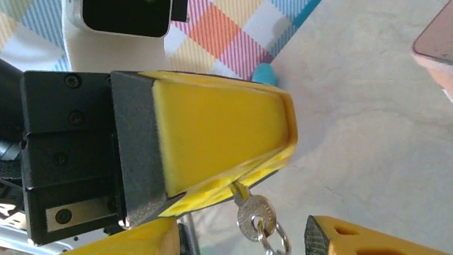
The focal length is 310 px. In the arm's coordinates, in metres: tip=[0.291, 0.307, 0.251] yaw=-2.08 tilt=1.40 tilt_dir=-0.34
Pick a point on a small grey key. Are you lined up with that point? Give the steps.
Small grey key: pixel (253, 215)
Where the gripper would land if it went straight down: (251, 238)
Error right in the picture ~ 0.003 m
Error up in the picture ~ 0.006 m
Picture right, in the arm's axes = (cos(yaw), sin(yaw)) = (cos(-2.08), sin(-2.08)) = (-0.487, -0.873)
Picture up, in the arm's axes = (-sin(yaw), cos(yaw)) = (0.873, -0.487)
Move = error right * picture right + error up * picture up = 0.003 * (-0.487, -0.873) + 0.006 * (0.873, -0.487) = (0.004, -0.006) m
New position = tip + move = (0.291, 0.307) + (0.004, -0.006) = (0.295, 0.301) m
Distance to move = sqrt(0.004**2 + (-0.006)**2) = 0.007 m
Lined up (within 0.02 m)? 0.007 < 0.02, so yes
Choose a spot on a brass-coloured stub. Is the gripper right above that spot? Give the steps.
Brass-coloured stub: pixel (241, 191)
Where the gripper would land if it went straight down: (251, 238)
Error right in the picture ~ 0.001 m
Error up in the picture ~ 0.014 m
Picture right, in the arm's axes = (cos(yaw), sin(yaw)) = (cos(-2.08), sin(-2.08)) = (-0.487, -0.873)
Picture up, in the arm's axes = (-sin(yaw), cos(yaw)) = (0.873, -0.487)
Move = error right * picture right + error up * picture up = 0.001 * (-0.487, -0.873) + 0.014 * (0.873, -0.487) = (0.012, -0.008) m
New position = tip + move = (0.291, 0.307) + (0.012, -0.008) = (0.303, 0.299) m
Distance to move = sqrt(0.012**2 + (-0.008)**2) = 0.014 m
Lined up (within 0.02 m)? 0.014 < 0.02, so yes
